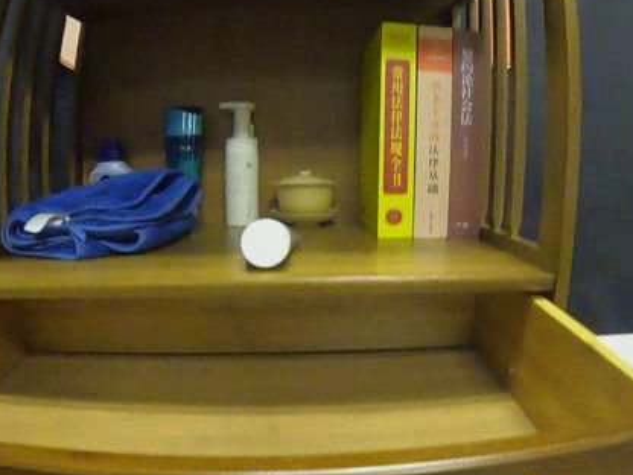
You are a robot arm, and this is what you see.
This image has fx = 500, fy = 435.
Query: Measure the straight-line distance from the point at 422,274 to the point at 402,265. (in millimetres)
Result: 36 mm
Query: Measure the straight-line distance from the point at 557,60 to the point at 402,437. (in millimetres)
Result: 357 mm
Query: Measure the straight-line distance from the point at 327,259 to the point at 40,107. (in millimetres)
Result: 439 mm
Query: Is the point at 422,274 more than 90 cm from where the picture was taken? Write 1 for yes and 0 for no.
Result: 0
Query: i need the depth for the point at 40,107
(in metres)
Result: 0.543 m
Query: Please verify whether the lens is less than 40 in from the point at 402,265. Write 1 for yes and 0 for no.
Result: 1
